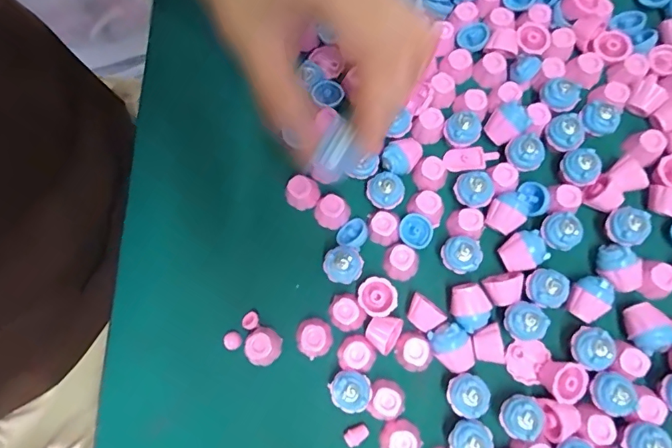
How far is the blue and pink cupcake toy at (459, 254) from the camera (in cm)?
26.5
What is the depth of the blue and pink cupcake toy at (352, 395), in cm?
25.4
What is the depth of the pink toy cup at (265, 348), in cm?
26.6
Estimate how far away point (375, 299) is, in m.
0.262
